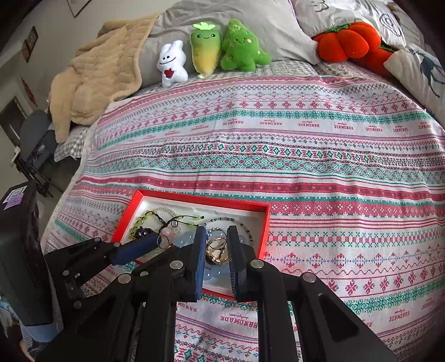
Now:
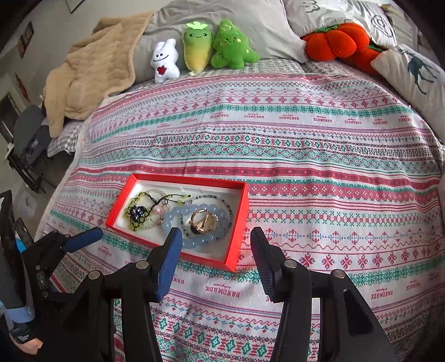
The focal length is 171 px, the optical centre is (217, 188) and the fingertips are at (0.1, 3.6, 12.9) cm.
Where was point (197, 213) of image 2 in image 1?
[213, 241]
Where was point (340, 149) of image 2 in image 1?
[363, 160]
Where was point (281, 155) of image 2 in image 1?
[303, 168]
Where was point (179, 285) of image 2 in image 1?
[191, 313]
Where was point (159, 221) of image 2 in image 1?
[168, 247]
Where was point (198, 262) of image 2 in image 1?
[212, 294]
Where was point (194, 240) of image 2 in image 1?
[209, 271]
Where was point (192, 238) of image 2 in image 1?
[207, 268]
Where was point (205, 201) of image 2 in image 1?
[221, 225]
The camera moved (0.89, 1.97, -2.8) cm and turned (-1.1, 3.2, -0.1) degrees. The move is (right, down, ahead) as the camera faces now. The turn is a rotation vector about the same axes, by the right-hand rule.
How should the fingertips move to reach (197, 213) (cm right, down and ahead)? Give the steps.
In image 1: (213, 241)
Lens distortion: small
Corrected for the turn = (213, 241) rotated by (1.1, -3.2, 0.1) degrees = (203, 238)
Disparity in y = 238 - 213 = 25 px
Pixels from centre = 238 - 188 = 50 px
Depth = (focal length × move down - pixels from centre × move ahead) / disparity = (171 × 1.97 - 50 × (-2.8)) / 25 = (336.87 - (-140)) / 25 = 476.87 / 25 = 19.1 cm
Right of the camera = (x - centre x) × depth / focal length = (197 - 217) × 19.1 / 171 = -2.2 cm
Down from the camera = (y - centre y) × depth / focal length = (213 - 188) × 19.1 / 171 = 2.8 cm
From the fingertips = (right, down, depth) - fingertips = (-2.2, 2.8, 19.1) - (0.1, 3.6, 12.9) = (-2.3, -0.8, 6.2) cm
Would the fingertips close on that exact spot? no
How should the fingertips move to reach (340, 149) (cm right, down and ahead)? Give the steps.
In image 1: (363, 160)
Lens distortion: too large to triangulate
Depth ≈ 23.9 cm
Right of the camera ≈ 21.5 cm
Down from the camera ≈ -6.8 cm
From the fingertips = (right, down, depth) - fingertips = (21.5, -6.8, 23.9) - (0.1, 3.6, 12.9) = (21.4, -10.4, 11.0) cm
Would the fingertips close on that exact spot? no
